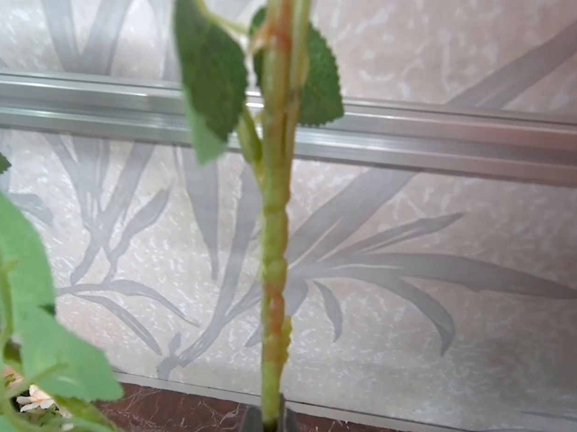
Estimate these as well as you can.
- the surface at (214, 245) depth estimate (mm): 325
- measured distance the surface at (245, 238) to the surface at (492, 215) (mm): 221
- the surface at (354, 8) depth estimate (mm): 209
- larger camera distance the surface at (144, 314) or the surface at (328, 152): surface at (144, 314)
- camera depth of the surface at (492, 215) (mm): 280
